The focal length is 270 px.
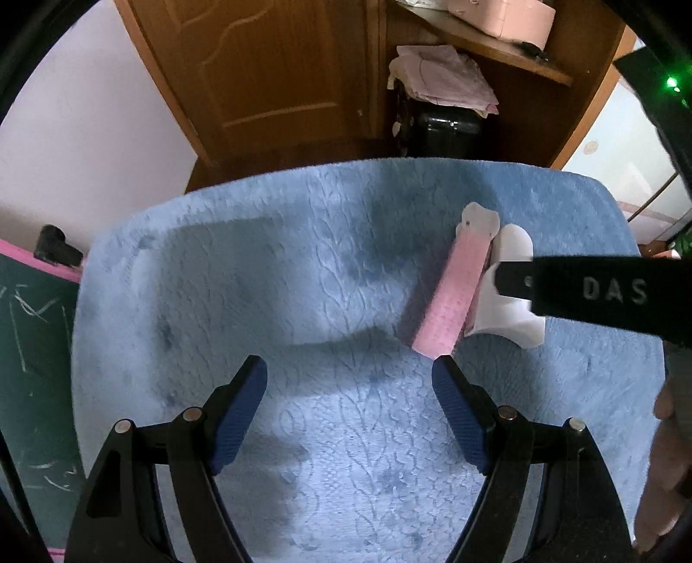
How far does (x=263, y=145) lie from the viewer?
3.467 feet

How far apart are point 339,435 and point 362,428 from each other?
14 mm

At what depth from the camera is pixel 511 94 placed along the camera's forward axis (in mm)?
463

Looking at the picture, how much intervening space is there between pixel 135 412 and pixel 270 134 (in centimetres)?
117.2

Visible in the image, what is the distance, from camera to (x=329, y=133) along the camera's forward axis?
102.9cm

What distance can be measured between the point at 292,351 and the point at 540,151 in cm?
69.3

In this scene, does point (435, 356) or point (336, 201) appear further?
point (336, 201)

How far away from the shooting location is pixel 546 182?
0.622 ft

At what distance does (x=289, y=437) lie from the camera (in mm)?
139

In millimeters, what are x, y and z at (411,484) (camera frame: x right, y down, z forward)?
(39, 117, 125)

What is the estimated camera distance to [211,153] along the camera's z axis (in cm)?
103.8

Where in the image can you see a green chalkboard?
(27, 367)

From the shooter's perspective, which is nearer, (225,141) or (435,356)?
(435,356)

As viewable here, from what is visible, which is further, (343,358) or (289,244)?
(289,244)

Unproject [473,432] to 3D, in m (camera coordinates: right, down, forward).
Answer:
(0.040, 0.045, 0.068)

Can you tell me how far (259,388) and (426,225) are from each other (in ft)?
0.485

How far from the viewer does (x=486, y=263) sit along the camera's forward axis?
152 millimetres

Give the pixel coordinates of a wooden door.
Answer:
[268, 64]

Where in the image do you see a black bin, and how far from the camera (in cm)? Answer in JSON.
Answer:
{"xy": [449, 130], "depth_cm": 61.8}

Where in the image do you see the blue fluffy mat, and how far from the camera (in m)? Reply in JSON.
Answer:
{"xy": [260, 282], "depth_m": 0.172}

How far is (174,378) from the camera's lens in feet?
0.499

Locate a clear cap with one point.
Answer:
[481, 218]
